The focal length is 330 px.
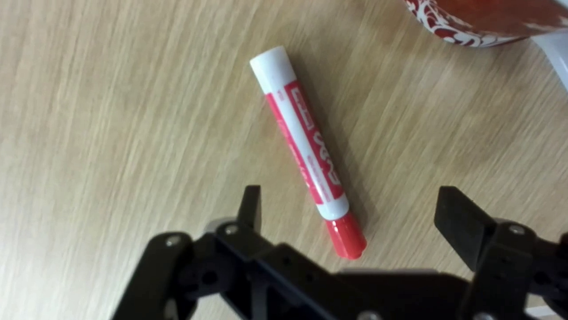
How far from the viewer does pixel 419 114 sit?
170 millimetres

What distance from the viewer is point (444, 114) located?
169mm

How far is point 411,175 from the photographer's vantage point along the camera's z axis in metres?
0.180

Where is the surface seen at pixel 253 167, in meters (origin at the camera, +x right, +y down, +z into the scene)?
(-0.020, 0.004, 0.191)

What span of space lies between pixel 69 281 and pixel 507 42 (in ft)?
0.994

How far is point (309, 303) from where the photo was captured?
0.249 ft

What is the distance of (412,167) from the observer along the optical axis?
17.9 cm

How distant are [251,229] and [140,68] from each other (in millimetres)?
119

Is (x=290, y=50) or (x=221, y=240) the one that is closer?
(x=221, y=240)

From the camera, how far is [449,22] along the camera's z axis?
0.136 metres

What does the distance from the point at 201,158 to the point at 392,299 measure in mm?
139

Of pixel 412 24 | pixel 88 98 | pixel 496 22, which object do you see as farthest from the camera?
pixel 88 98

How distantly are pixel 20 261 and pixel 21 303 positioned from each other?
0.125ft

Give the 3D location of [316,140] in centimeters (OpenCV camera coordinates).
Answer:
(1.5, -1.1, 16.6)

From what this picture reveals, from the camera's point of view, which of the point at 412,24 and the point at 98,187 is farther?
the point at 98,187

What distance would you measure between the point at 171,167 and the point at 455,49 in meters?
0.167

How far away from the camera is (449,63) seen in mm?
162

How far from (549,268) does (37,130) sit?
26.5 centimetres

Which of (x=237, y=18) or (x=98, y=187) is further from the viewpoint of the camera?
(x=98, y=187)

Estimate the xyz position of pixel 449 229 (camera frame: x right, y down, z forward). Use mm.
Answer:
(73, 31, 147)

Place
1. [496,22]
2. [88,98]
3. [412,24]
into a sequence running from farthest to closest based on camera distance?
[88,98] > [412,24] > [496,22]

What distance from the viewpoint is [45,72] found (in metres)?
0.189

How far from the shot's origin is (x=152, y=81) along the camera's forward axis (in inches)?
7.21
